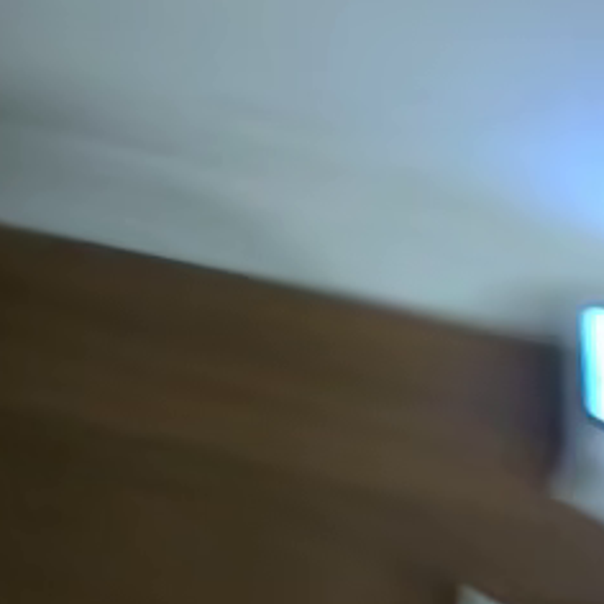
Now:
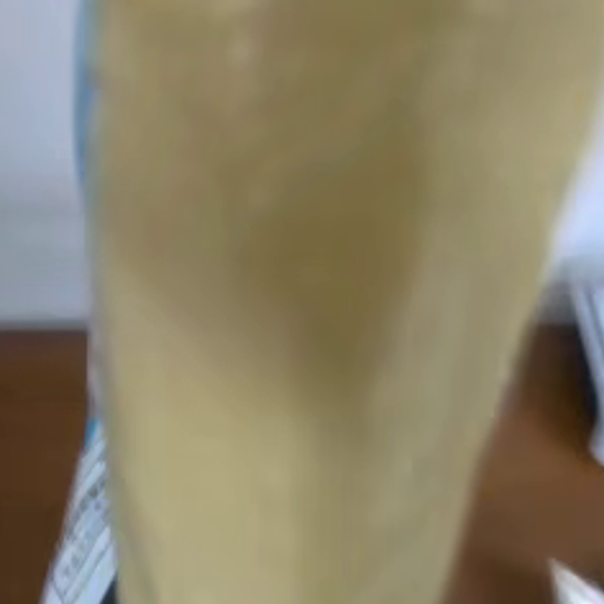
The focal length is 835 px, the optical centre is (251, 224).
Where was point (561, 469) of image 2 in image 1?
[517, 500]
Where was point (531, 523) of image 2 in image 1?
[467, 547]
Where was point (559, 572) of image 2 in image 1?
out of view
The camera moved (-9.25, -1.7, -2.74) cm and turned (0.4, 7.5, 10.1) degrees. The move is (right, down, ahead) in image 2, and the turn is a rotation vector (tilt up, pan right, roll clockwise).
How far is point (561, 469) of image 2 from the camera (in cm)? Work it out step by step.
Same point in image 1: (517, 500)
Lens distortion: small
With the camera's turn undone = (517, 500) rotated by (-0.4, -7.5, -10.1) degrees = (444, 457)
Shift in x = 444 − 561 = -117 px
Pixels from centre = 444 − 251 = 193 px
Depth = (focal length × move right − pixels from centre × move ahead) / shift = (835 × (-9.25) − 193 × (-2.74)) / (-117) = (-7723.75 − (-528.82)) / (-117) = -7194.93 / (-117) = 61.5 cm
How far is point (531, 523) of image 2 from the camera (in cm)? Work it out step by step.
Same point in image 1: (467, 547)
Lens distortion: small
With the camera's turn undone = (467, 547) rotated by (-0.4, -7.5, -10.1) degrees = (406, 512)
Shift in x = 406 − 531 = -125 px
Pixels from centre = 406 − 251 = 155 px
Depth = (focal length × move right − pixels from centre × move ahead) / shift = (835 × (-9.25) − 155 × (-2.74)) / (-125) = (-7723.75 − (-424.7)) / (-125) = -7299.05 / (-125) = 58.4 cm
